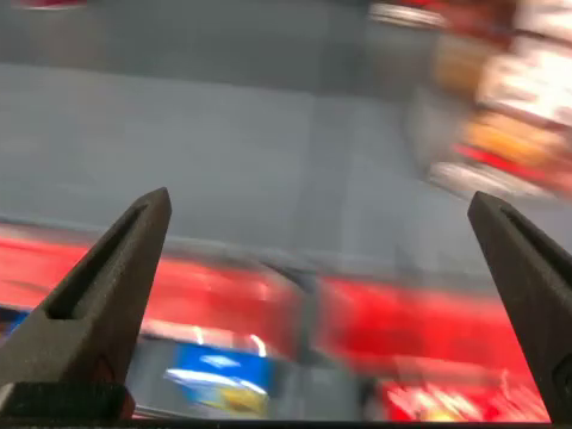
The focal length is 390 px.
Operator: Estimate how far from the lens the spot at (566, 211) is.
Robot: 20.5 cm
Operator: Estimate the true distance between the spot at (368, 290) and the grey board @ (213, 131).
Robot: 13.8 cm
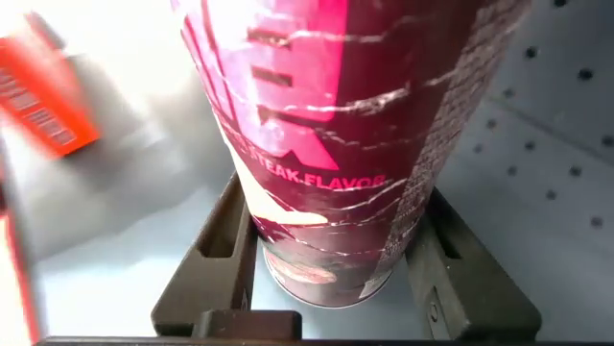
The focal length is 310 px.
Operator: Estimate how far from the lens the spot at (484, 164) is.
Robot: 22.7 cm
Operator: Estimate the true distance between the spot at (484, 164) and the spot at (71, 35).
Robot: 53.9 cm
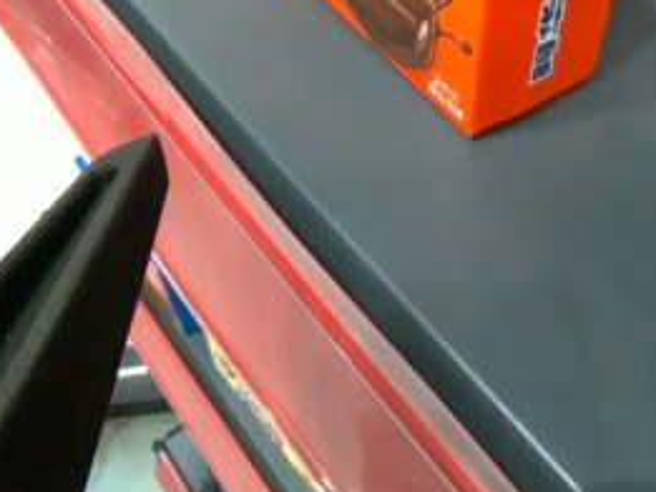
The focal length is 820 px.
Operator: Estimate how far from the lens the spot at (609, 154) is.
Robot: 20.3 cm
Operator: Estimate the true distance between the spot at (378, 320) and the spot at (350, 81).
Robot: 6.9 cm
